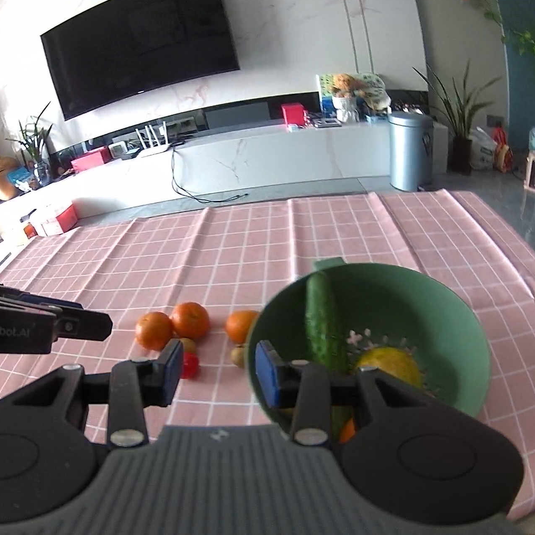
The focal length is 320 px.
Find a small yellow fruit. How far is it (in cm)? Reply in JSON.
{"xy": [395, 361], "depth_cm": 20.6}
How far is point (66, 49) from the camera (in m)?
1.443
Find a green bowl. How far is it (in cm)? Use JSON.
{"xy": [400, 303], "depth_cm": 26.9}
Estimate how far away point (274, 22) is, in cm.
134.3
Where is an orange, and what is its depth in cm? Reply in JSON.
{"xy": [153, 327], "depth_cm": 34.1}
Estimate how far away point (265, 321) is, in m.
0.259
